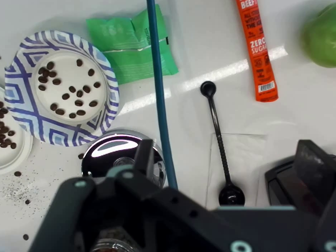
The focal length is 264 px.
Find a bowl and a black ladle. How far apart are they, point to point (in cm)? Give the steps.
Bowl: pixel (19, 94), depth ≈ 34.6 cm
Black ladle: pixel (222, 148), depth ≈ 39.2 cm
Offset across the image ≈ 28.5 cm
Depth offset = 39.2 - 34.6 = 4.6 cm
Total distance = sqrt(offset across the image^2 + depth offset^2) = sqrt(28.5^2 + 4.6^2) = 28.9 cm
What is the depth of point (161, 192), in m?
0.095
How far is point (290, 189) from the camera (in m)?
0.344
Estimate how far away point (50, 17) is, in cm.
33.8
